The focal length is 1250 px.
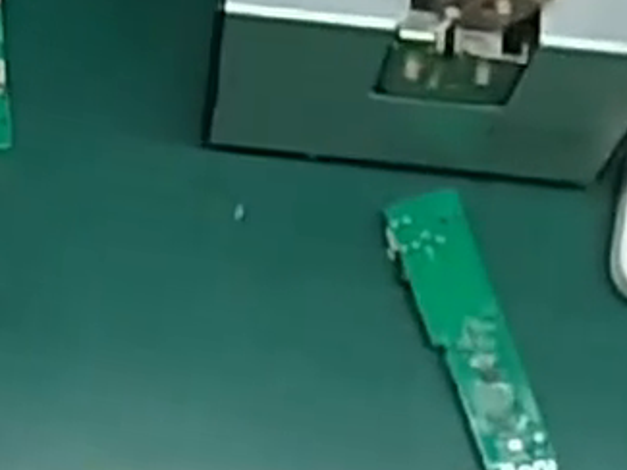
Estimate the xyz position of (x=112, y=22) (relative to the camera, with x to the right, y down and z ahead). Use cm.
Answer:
(-6.7, -7.1, 41.7)

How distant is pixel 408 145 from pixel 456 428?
0.09 metres

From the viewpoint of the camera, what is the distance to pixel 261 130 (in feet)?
1.33

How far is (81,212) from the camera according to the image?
39.5cm

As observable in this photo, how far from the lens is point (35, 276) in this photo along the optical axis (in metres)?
0.39

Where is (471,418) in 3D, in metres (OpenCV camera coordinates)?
(0.046, 0.055, 0.384)

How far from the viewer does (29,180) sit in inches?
15.56

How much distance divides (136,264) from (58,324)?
0.103 ft

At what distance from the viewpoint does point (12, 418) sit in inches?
14.90

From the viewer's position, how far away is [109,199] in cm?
39.8

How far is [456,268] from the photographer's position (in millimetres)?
398

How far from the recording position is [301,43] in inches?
15.85

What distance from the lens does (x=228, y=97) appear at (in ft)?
1.32

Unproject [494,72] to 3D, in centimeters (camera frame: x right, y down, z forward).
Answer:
(4.8, -4.4, 35.8)
